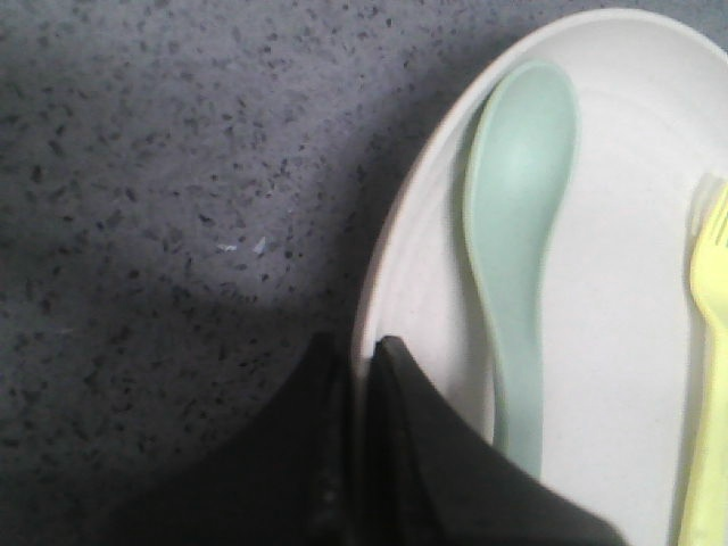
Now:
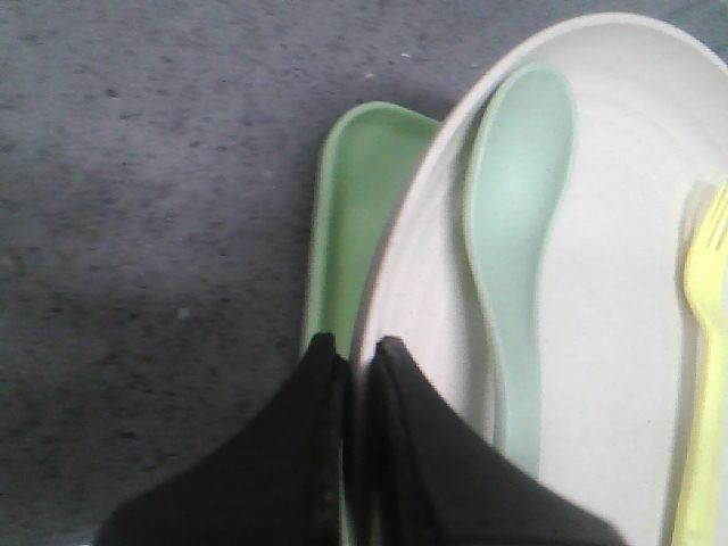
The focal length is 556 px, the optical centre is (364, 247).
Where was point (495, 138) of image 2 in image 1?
moved
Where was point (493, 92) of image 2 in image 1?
moved
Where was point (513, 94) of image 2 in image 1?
moved
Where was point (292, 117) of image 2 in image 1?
out of view
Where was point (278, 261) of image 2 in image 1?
out of view
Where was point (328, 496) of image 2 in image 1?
on the gripper
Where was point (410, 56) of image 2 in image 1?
out of view
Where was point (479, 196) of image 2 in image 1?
moved
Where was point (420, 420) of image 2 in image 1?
on the gripper
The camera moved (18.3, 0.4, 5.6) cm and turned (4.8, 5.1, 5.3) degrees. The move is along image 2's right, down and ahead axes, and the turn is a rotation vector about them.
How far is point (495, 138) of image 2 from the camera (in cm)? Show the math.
In image 1: it moved, so can't triangulate
Depth ≈ 15.4 cm
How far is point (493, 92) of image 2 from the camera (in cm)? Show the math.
In image 1: it moved, so can't triangulate
Depth ≈ 15.1 cm
